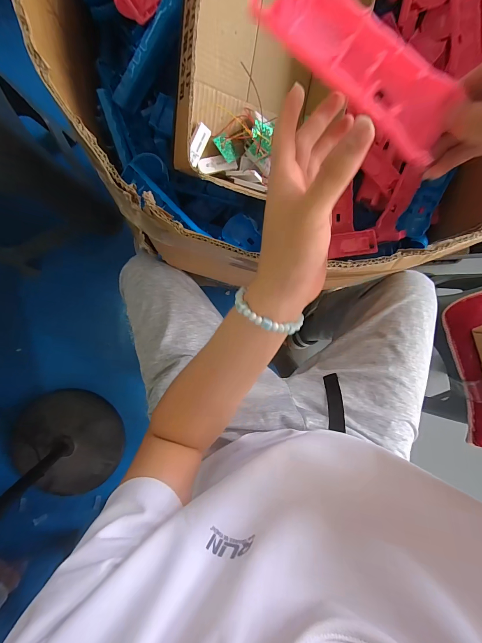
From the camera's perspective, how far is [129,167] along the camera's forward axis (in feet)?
1.296

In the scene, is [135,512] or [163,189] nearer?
[135,512]

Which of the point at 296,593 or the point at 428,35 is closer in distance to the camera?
the point at 296,593

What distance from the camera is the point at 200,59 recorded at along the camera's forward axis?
1.200 feet

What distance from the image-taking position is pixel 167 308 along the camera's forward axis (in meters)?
0.496

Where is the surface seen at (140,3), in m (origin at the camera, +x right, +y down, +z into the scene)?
(-0.120, -0.378, 0.352)

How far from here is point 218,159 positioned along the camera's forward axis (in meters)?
0.409

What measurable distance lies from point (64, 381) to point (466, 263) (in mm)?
1555

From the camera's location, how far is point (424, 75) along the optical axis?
0.196 meters

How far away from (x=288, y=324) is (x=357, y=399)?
0.322 metres

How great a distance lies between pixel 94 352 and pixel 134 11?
0.998 metres

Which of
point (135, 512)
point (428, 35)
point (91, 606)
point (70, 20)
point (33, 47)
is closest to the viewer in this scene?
point (91, 606)

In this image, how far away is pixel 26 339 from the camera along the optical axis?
3.421 feet

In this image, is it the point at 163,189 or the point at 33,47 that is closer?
the point at 33,47

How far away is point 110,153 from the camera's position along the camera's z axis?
1.412 feet

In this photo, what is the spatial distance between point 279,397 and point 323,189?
14.20 inches

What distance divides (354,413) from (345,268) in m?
0.281

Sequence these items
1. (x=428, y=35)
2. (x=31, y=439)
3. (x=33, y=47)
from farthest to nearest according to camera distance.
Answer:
1. (x=31, y=439)
2. (x=428, y=35)
3. (x=33, y=47)

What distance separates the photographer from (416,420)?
495 mm

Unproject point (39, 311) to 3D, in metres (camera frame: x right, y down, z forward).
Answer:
(-0.703, -0.035, 1.030)

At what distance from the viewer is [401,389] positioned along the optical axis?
491mm

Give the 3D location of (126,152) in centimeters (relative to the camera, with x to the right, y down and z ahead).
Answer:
(-16.8, -24.9, 43.4)

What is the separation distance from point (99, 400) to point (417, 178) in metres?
1.173
